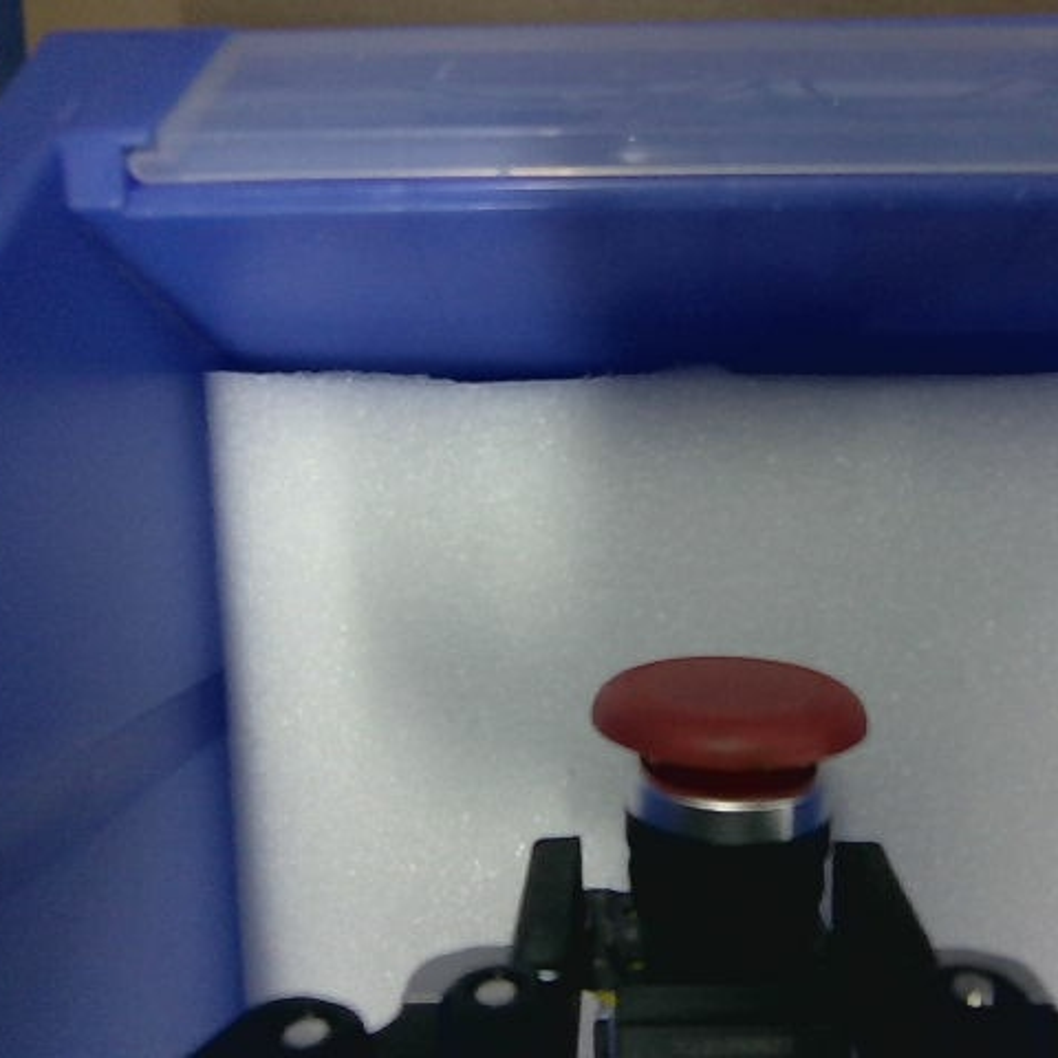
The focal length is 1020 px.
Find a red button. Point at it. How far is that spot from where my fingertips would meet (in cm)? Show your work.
Where the fingertips would meet: pixel (722, 899), depth ≈ 16.0 cm
Red button: pixel (752, 721), depth ≈ 14.7 cm
Forward = object depth - fingertip depth = 14.7 - 16.0 = -1.3 cm
Right of the fingertips ≈ 0.3 cm
Down from the fingertips ≈ -3.0 cm
Distance = √(forward² + right² + down²) = √((-1.3)² + 0.3² + (-3.0)²) = 3.3 cm
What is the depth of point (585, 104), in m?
0.146
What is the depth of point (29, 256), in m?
0.132
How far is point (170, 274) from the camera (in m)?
0.154
